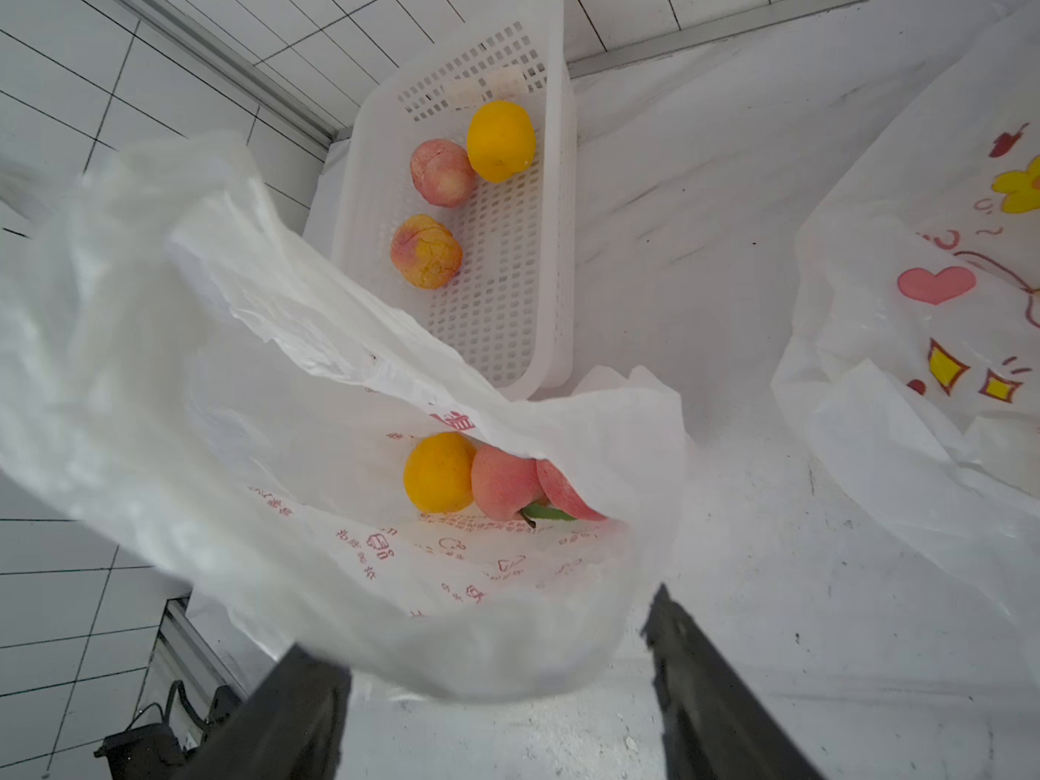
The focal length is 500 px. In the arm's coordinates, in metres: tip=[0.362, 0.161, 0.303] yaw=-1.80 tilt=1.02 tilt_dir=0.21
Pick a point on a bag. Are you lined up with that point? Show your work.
Bag: at (1004, 375)
Where the gripper would land if lowered vertically: (762, 603)
Error right in the picture ≈ 0.136 m
Error up in the picture ≈ 0.100 m
Picture right, in the arm's axes = (cos(yaw), sin(yaw)) = (cos(-1.80), sin(-1.80)) = (-0.227, -0.974)
Picture up, in the arm's axes = (-sin(yaw), cos(yaw)) = (0.974, -0.227)
Move = error right × picture right + error up × picture up = 0.136 × (-0.227, -0.974) + 0.100 × (0.974, -0.227) = (0.067, -0.155) m
Goal = tip + move = (0.362, 0.161) + (0.067, -0.155) = (0.429, 0.006) m
Length of the move = √(0.067² + (-0.155)²) = 0.169 m
Lined up (within 0.02 m)? 0.169 ≥ 0.02, so no
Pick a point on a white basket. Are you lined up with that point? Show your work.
White basket: at (499, 313)
Where the gripper would land if lowered vertically: (762, 603)
Error right in the picture ≈ -0.193 m
Error up in the picture ≈ 0.238 m
Picture right, in the arm's axes = (cos(yaw), sin(yaw)) = (cos(-1.80), sin(-1.80)) = (-0.227, -0.974)
Picture up, in the arm's axes = (-sin(yaw), cos(yaw)) = (0.974, -0.227)
Move = error right × picture right + error up × picture up = -0.193 × (-0.227, -0.974) + 0.238 × (0.974, -0.227) = (0.276, 0.134) m
Goal = tip + move = (0.362, 0.161) + (0.276, 0.134) = (0.638, 0.295) m
Length of the move = √(0.276² + 0.134²) = 0.307 m
Lined up (within 0.02 m)? 0.307 ≥ 0.02, so no
